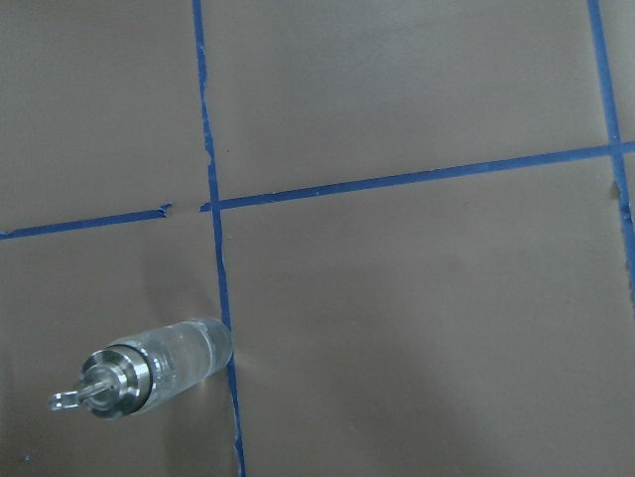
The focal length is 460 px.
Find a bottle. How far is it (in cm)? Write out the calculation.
Location: (142, 370)
Opposite edges: (130, 336), (149, 408)
Size in pixels = sqrt((149 - 130)^2 + (408 - 336)^2) = 74 px
Physical size: about 5.7 cm
Distance = focal length * physical size / size in pixels = 460 * 5.7 / 74 = 35.4 cm
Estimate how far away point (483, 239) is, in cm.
45.1
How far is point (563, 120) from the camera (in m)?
0.44
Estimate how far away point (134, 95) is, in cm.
52.3
